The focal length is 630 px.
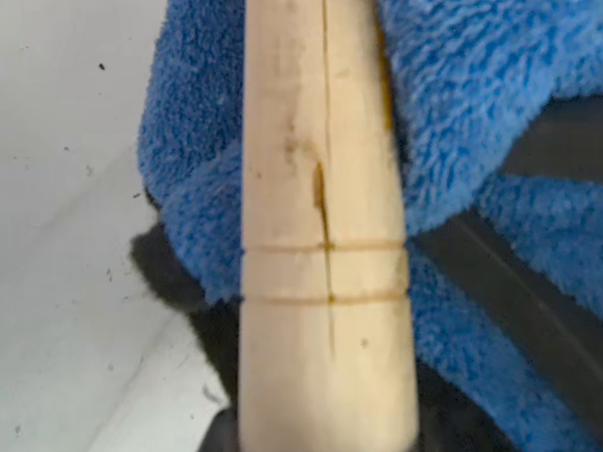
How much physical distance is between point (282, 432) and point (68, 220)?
156 mm

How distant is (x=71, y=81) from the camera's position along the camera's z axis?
0.232 meters

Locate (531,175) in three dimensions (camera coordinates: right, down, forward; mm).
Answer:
(36, -8, 97)

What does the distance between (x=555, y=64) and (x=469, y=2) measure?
0.016 m

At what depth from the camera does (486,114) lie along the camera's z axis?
0.287 feet

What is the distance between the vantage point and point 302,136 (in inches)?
3.34

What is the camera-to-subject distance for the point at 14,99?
221 millimetres

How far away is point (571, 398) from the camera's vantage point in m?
0.108

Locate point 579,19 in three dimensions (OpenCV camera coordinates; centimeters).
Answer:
(4.0, -2.8, 8.5)

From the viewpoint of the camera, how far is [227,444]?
90mm

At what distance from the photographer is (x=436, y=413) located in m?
0.092

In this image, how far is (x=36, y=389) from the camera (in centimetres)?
20.4

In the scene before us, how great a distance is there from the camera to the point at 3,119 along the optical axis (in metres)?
0.218

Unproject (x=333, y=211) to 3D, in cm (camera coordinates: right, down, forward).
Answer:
(0.4, -0.2, 8.5)

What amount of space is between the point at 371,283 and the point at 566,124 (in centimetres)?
3.7
